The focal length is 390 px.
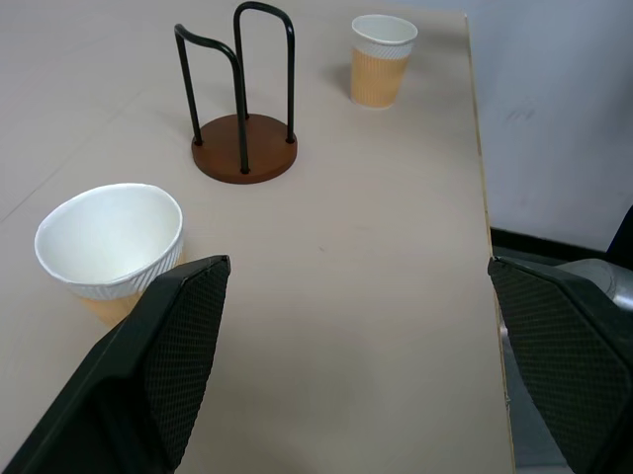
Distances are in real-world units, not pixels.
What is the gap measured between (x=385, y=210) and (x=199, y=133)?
0.19 metres

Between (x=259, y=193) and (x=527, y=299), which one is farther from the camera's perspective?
(x=259, y=193)

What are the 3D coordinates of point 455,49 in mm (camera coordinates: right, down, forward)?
(197, -269, 549)

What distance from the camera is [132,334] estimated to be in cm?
6.3

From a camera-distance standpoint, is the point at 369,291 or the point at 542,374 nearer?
the point at 542,374

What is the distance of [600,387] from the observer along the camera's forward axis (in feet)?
0.21

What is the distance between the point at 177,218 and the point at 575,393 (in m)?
0.20

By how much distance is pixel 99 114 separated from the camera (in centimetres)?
42.4

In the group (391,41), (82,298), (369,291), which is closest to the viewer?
(82,298)

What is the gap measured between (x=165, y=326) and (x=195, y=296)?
0.01m

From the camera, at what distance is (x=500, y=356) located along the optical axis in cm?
27.1

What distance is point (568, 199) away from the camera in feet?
3.08

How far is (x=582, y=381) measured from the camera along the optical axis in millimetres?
68

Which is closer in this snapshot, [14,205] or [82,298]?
[82,298]

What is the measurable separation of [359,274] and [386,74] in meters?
0.23

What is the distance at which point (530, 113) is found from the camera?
844 millimetres

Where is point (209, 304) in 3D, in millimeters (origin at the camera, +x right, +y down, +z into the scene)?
(-24, 15, 88)

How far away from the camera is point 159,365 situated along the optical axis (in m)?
0.06

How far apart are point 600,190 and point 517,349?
3.398 ft

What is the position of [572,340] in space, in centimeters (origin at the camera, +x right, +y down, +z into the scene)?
(4.7, 1.9, 7.0)

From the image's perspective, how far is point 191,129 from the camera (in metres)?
0.41

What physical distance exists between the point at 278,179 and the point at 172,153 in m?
0.11

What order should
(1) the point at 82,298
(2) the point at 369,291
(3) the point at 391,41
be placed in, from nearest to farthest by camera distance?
(1) the point at 82,298
(2) the point at 369,291
(3) the point at 391,41
